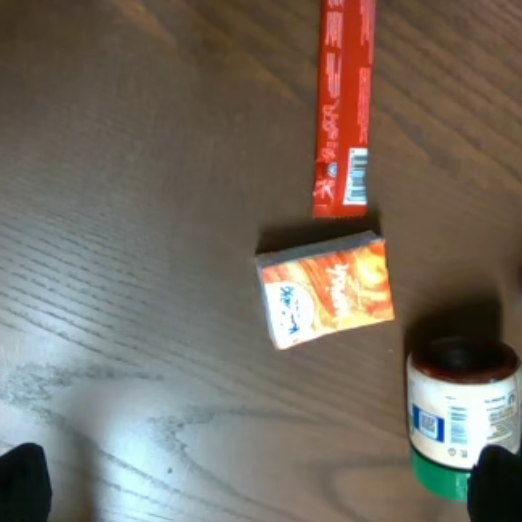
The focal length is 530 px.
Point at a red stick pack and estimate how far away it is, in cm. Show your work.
Location: (335, 55)
Edge pixels: (318, 107), (368, 109)
Apparent size = √((368 − 318)² + (109 − 107)²) = 50 px
True size ≈ 2.8 cm
Distance from the camera = focal length × true size / apparent size = 530 × 2.8 / 50 = 29.7 cm
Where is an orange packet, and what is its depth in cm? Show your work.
Location: (324, 282)
Edge pixels: (265, 303), (387, 277)
Apparent size = √((387 − 265)² + (303 − 277)²) = 125 px
True size ≈ 7.2 cm
Distance from the camera = focal length × true size / apparent size = 530 × 7.2 / 125 = 30.5 cm
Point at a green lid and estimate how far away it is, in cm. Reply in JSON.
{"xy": [447, 480], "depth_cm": 31.8}
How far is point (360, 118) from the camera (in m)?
0.293
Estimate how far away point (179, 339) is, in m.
0.322
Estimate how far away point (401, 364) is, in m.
0.353
